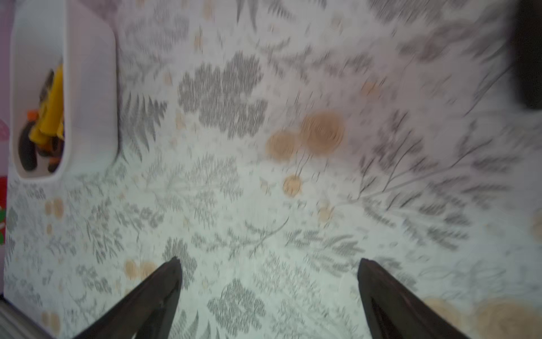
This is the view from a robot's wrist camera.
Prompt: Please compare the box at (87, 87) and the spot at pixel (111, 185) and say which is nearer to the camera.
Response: the box at (87, 87)

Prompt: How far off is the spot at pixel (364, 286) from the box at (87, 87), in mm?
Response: around 354 millimeters

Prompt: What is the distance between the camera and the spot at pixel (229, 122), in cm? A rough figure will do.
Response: around 22 centimeters

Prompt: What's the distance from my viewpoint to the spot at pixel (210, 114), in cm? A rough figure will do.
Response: around 23 centimeters

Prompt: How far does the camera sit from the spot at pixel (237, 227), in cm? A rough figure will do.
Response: around 22 centimeters

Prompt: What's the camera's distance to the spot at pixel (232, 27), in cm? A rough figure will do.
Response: around 22 centimeters

